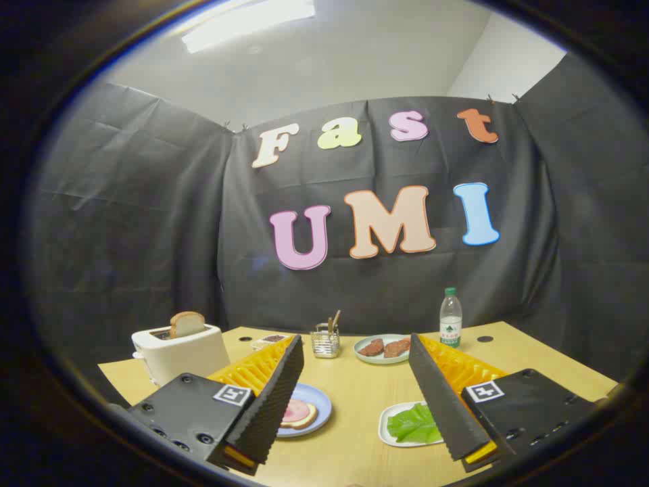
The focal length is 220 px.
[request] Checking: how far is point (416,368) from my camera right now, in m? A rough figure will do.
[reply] 0.11 meters, roughly.
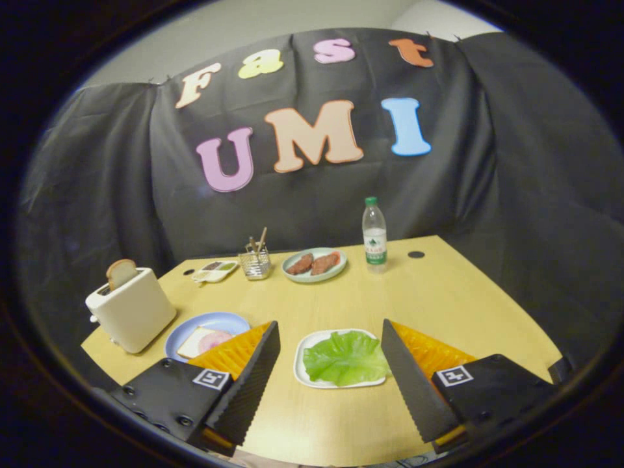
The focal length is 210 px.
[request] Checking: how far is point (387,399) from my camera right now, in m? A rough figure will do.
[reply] 0.19 meters, roughly.
